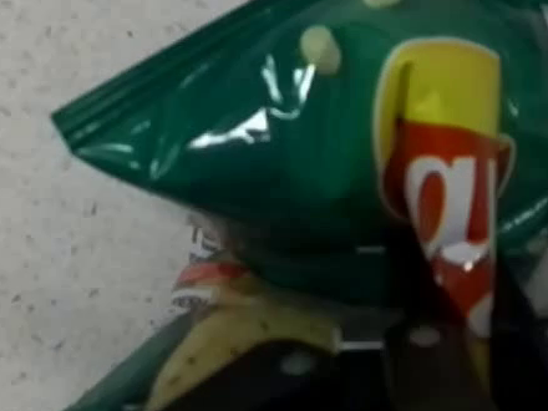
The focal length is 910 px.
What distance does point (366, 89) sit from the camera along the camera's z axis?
0.139 meters

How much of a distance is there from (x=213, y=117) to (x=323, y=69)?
1.9cm

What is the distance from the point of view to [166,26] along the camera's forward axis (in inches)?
8.12

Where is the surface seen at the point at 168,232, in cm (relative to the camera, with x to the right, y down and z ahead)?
(-2.5, 0.6, 21.7)

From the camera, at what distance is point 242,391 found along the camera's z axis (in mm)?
112

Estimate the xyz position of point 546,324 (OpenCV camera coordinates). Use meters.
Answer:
(0.039, 0.017, 0.129)

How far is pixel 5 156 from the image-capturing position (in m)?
0.216

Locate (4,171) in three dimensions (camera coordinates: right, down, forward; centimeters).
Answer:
(-6.4, -0.8, 21.7)

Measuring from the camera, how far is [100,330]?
22.4cm

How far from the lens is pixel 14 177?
21.7 cm

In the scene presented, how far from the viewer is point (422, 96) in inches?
5.44

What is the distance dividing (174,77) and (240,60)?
0.011 m

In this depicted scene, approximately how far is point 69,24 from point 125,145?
7.5cm

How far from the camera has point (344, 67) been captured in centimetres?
13.9

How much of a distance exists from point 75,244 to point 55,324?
2.1cm

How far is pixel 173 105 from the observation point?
5.64 inches
